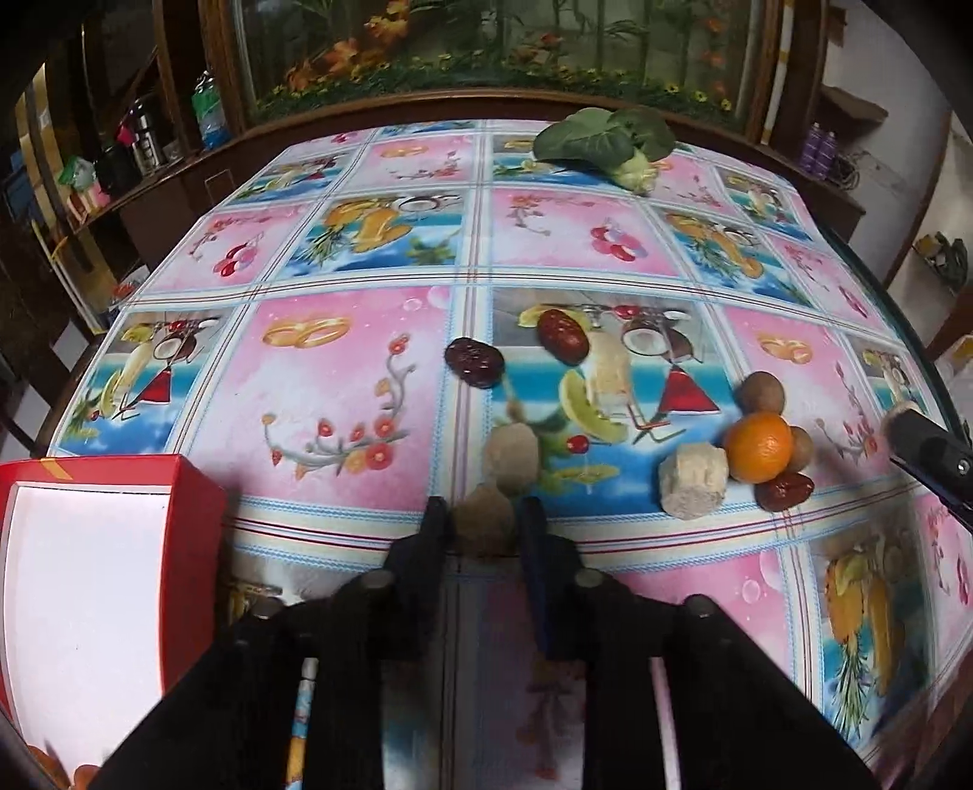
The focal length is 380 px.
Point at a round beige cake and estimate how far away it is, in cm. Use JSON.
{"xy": [481, 522], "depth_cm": 11.7}
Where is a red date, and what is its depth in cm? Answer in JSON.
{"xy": [785, 491], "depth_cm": 11.5}
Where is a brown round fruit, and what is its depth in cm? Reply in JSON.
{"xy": [760, 392], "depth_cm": 13.7}
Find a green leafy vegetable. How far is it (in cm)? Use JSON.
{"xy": [609, 143], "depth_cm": 26.9}
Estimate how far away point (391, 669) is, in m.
0.097
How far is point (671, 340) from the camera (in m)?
0.178
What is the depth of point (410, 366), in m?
0.168
